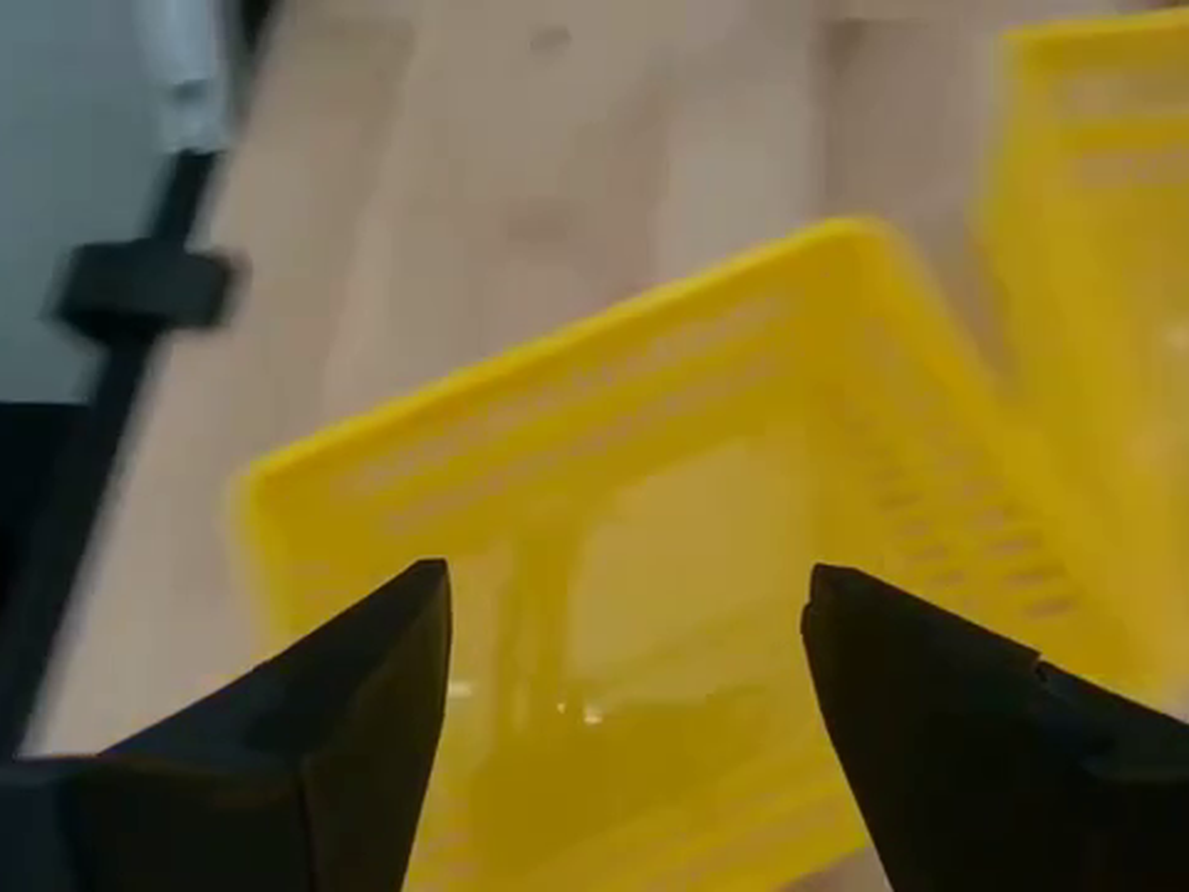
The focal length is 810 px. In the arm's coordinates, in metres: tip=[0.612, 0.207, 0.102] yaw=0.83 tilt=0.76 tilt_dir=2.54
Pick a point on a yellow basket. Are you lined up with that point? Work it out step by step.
Yellow basket: pixel (670, 571)
Where the gripper would land if lowered straight down: (657, 678)
Gap right in the picture ≈ 0.004 m
Gap up in the picture ≈ 0.027 m
Picture right, in the arm's axes = (cos(yaw), sin(yaw)) = (cos(0.83), sin(0.83)) = (0.675, 0.738)
Picture up, in the arm's axes = (-sin(yaw), cos(yaw)) = (-0.738, 0.675)
Move = gap right · picture right + gap up · picture up = 0.004 · (0.675, 0.738) + 0.027 · (-0.738, 0.675) = (-0.017, 0.021) m
Target = tip + move = (0.612, 0.207) + (-0.017, 0.021) = (0.595, 0.228) m
Distance to move = √((-0.017)² + 0.021²) = 0.027 m
Lined up (within 0.02 m)? 0.027 ≥ 0.02, so no
